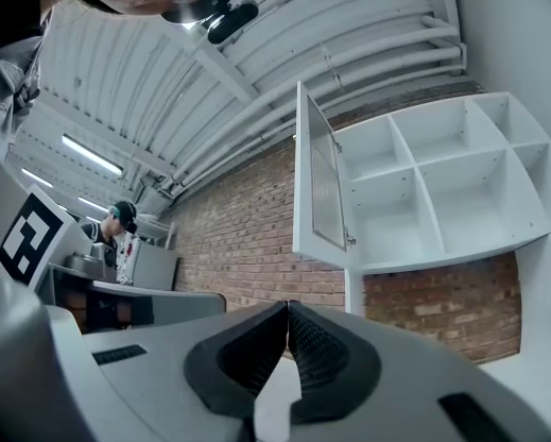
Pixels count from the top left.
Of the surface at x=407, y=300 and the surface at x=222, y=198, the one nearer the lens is the surface at x=407, y=300.
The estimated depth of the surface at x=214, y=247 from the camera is one hundred fifty-two centimetres.
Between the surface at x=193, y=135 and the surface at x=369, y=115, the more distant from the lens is the surface at x=193, y=135.
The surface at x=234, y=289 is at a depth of one hundred seventeen centimetres.
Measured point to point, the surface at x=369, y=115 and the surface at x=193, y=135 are two hundred seven centimetres apart.
